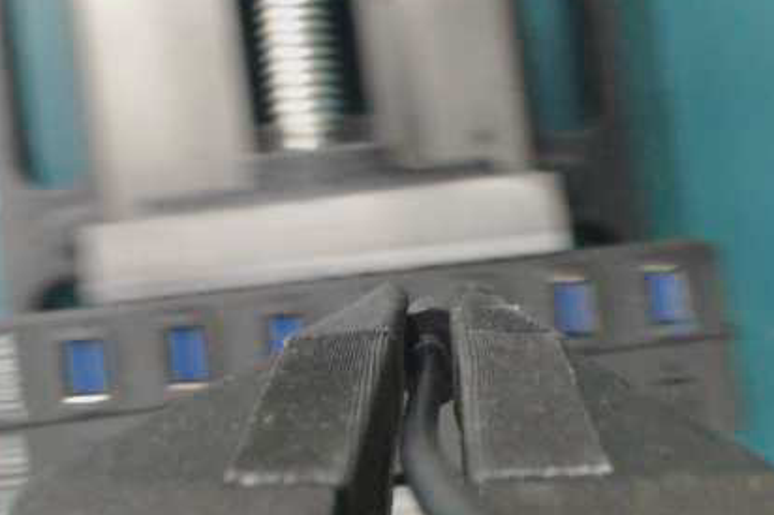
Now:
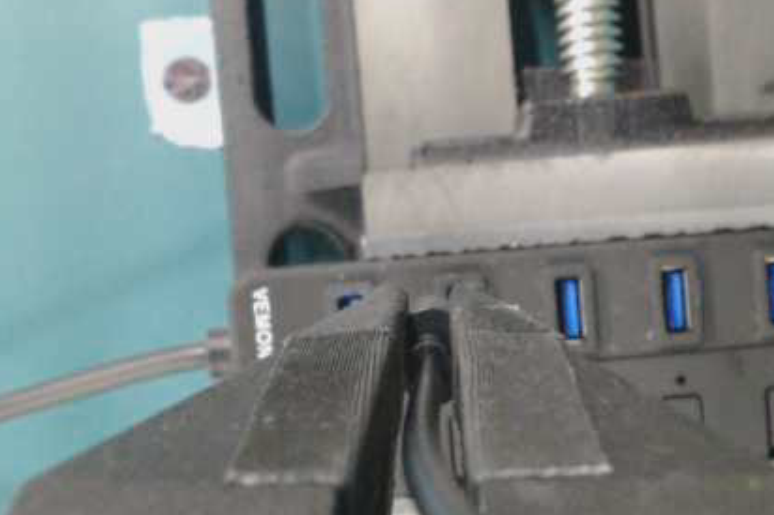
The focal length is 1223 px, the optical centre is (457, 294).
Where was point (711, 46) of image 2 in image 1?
[428, 100]
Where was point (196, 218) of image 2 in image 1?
out of view
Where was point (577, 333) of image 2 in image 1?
hidden
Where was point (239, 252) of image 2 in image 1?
[0, 308]
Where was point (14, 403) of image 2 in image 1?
out of view
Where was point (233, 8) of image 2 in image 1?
out of view
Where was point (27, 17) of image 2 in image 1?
out of view
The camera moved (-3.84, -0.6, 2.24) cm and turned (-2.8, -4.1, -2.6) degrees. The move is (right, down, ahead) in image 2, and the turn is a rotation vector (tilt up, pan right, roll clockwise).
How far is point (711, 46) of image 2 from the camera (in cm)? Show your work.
In image 1: (428, 100)
Lens distortion: small
Without the rotation = (428, 100) rotated by (2.8, 4.1, 2.6) degrees = (526, 39)
Parallax in x = 526 − 711 = -185 px
Pixels from centre = 526 − 457 = 69 px
Depth = (focal length × move right − pixels from centre × move ahead) / parallax = (1223 × (-3.84) − 69 × 2.24) / (-185) = (-4696.32 − 154.56) / (-185) = -4850.88 / (-185) = 26.2 cm
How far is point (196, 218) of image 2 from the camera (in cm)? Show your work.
In image 1: out of view, so can't triangulate
Estimated depth ≈ 28.2 cm
